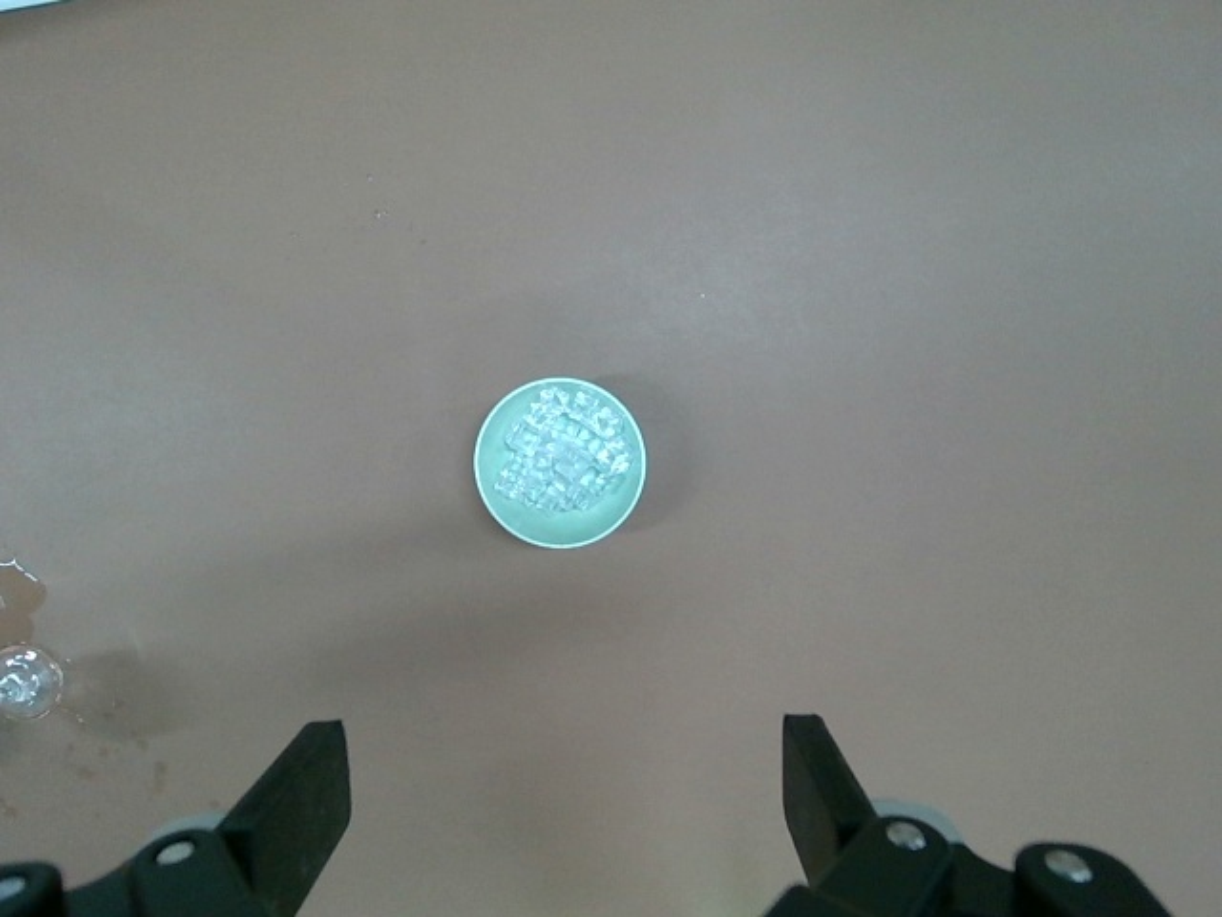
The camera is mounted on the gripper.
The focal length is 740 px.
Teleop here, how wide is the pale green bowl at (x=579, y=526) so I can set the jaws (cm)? 13.5 cm
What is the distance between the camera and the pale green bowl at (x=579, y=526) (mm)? 597 mm
